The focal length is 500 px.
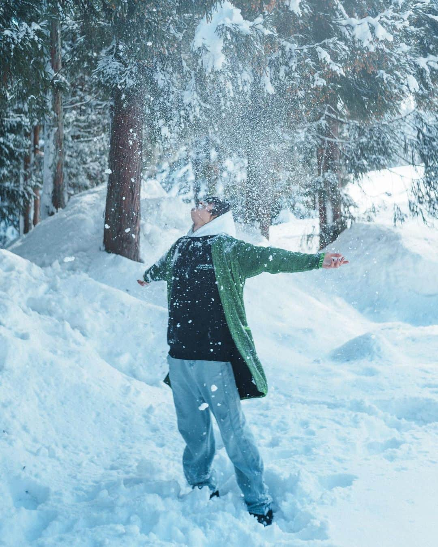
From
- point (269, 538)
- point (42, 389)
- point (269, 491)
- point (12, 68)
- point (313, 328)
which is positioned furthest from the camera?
point (313, 328)

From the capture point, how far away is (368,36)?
33.4 feet

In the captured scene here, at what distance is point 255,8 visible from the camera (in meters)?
9.38

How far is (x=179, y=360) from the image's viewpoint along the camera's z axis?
3.13 metres

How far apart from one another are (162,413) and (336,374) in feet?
7.78

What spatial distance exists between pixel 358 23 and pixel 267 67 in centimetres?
232

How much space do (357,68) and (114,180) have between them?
5.58 m

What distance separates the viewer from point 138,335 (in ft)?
22.1

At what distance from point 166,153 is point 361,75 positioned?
6.16m

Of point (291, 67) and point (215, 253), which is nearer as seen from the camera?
point (215, 253)

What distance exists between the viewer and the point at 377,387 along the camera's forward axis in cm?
551

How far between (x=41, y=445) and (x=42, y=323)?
2.17 m

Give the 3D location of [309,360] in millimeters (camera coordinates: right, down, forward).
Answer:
(1278, 1232, 7148)

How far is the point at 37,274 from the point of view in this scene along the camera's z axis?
7473 millimetres

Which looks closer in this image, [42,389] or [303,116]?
[42,389]

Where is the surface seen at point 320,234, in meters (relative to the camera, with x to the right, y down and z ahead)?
(2.91, -1.12, 14.41)

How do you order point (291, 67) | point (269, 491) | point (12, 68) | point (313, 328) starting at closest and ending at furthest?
point (269, 491) → point (12, 68) → point (313, 328) → point (291, 67)

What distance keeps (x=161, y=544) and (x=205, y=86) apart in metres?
8.39

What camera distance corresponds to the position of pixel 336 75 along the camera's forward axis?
11.2 meters

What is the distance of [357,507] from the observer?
306 cm

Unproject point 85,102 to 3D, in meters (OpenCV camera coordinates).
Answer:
(-3.91, -5.02, 14.78)

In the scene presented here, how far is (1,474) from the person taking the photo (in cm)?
337

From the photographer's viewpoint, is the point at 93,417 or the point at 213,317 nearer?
the point at 213,317
